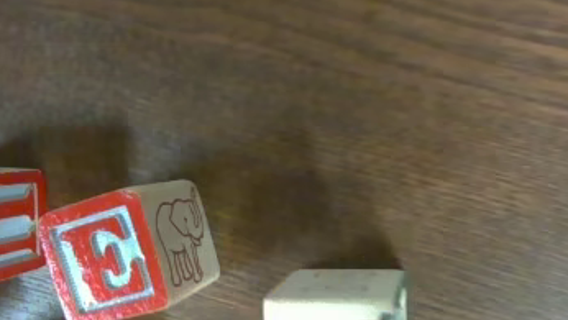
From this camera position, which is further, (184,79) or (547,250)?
(184,79)

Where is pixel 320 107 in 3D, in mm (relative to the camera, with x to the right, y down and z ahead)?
(10, -14, 146)

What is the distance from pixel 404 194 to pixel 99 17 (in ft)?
0.335

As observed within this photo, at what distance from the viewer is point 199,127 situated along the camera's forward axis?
156 mm

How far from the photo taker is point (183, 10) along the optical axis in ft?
0.514

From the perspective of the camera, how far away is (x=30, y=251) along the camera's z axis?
0.164 meters

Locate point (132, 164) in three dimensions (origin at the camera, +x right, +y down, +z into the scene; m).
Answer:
(-0.044, 0.002, 0.163)

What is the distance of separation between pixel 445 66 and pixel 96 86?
101 millimetres

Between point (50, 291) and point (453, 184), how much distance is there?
0.424ft

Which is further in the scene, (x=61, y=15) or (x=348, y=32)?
(x=61, y=15)

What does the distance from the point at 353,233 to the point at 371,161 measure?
20 mm

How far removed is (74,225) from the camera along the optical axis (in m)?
0.133

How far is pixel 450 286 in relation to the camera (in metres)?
0.136

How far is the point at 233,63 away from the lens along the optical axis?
153 millimetres

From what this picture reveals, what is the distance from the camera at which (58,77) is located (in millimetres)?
169

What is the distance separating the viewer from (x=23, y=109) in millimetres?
173

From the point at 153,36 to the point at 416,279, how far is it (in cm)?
10.1

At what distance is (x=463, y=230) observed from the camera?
135 millimetres

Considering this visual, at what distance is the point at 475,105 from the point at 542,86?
0.055ft

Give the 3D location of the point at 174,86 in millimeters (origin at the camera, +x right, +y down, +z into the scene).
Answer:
(-31, -21, 158)
